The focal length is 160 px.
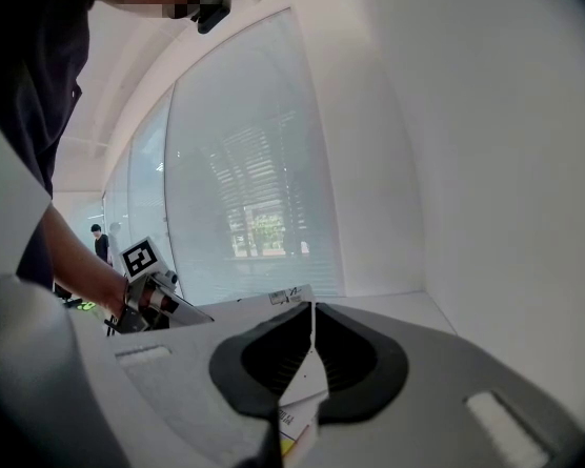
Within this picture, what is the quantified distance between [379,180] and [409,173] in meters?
0.099

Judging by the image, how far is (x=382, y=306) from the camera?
422 mm

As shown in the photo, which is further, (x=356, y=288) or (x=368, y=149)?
(x=356, y=288)

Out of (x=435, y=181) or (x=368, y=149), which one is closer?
(x=435, y=181)

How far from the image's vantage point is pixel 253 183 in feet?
1.983

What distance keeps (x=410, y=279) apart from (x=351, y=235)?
0.809 feet

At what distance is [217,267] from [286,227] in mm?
436

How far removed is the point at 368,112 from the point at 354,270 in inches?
21.07

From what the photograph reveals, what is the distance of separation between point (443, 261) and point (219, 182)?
33.70 inches

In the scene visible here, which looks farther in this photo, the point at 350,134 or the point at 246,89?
the point at 246,89

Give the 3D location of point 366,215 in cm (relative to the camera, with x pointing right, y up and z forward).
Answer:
(23.0, 5.8, 45.9)

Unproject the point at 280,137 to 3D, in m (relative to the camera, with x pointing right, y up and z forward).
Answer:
(-0.051, 0.358, 0.534)

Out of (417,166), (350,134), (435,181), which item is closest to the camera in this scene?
(435,181)

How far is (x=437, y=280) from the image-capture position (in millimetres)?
326

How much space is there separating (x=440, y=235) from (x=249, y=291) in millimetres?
727

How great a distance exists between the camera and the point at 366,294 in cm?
49.1

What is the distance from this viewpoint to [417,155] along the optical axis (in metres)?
0.351

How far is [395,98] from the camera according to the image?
0.355 meters

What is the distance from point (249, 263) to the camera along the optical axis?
0.665 meters

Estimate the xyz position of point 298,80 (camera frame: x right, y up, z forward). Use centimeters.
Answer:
(0.7, 60.1, 47.2)

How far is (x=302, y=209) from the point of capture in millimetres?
541

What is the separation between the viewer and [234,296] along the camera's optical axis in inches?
28.93

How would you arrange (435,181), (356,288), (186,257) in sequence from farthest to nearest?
(186,257) → (356,288) → (435,181)
